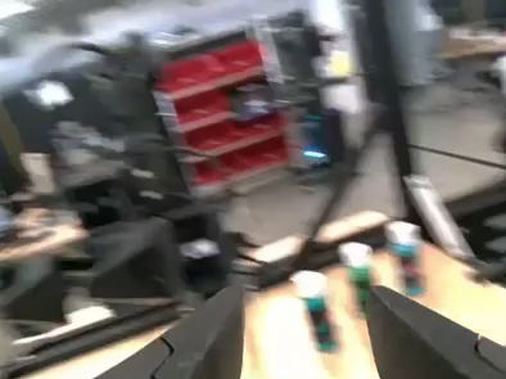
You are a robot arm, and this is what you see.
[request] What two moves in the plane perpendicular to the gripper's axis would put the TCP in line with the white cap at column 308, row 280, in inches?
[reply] right: 1.3 and down: 6.5
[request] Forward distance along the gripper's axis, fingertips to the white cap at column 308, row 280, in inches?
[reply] 13.8
